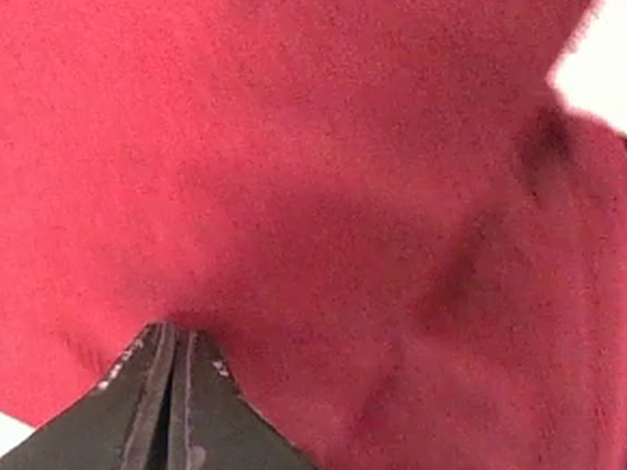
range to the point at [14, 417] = 7.0 inches
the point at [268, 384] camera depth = 6.2 inches
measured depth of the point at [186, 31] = 5.1 inches
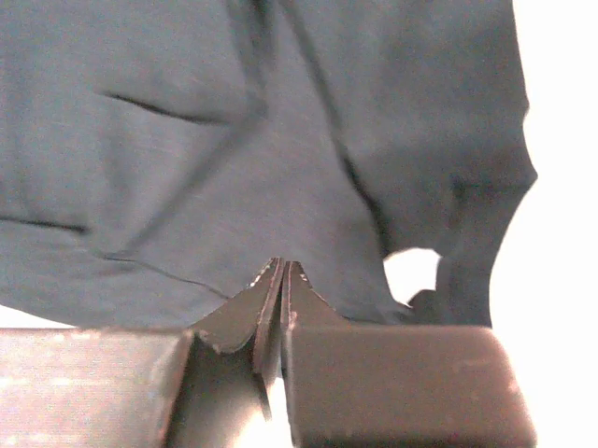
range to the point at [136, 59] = 7.3 inches
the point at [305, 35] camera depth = 5.8 inches
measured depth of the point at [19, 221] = 13.1 inches
